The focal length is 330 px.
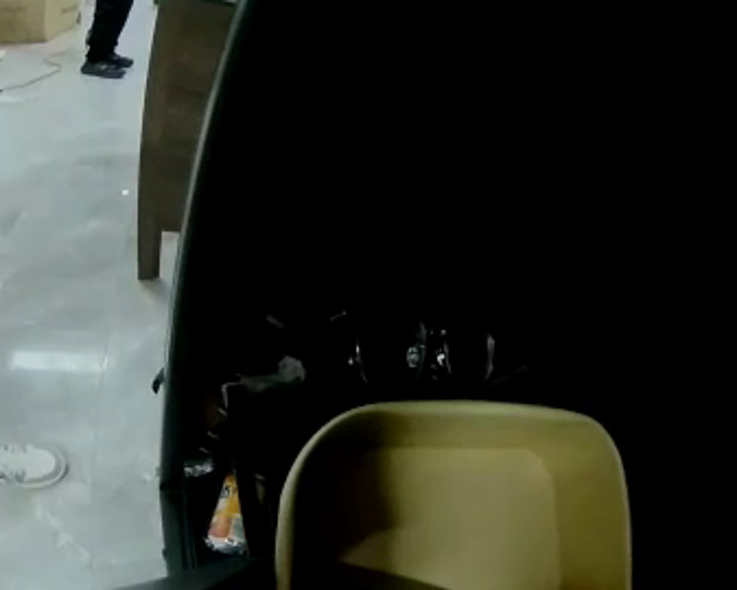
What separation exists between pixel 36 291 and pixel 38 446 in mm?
469

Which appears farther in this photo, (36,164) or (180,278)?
(36,164)

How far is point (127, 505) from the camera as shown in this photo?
492 millimetres

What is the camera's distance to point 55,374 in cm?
57.4

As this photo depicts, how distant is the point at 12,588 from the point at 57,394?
0.470 metres

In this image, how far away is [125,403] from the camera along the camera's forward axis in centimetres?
63.6

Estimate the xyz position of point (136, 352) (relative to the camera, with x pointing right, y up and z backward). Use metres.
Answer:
(-0.607, -0.123, -0.732)

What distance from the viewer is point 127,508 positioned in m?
0.489

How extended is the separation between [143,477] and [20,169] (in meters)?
1.346

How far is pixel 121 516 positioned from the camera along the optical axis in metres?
0.469

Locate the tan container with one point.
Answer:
(460, 543)

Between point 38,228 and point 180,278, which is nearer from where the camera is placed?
point 180,278

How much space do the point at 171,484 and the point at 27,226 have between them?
40.18 inches

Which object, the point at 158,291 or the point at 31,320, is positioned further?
the point at 158,291

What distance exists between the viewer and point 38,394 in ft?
1.709

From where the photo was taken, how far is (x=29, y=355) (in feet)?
1.845

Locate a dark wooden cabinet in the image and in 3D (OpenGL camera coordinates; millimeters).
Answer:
(182, 103), at (-333, 397, -579)

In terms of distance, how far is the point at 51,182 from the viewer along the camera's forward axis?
0.940 meters

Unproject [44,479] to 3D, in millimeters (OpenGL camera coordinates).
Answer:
(-685, -350, -414)
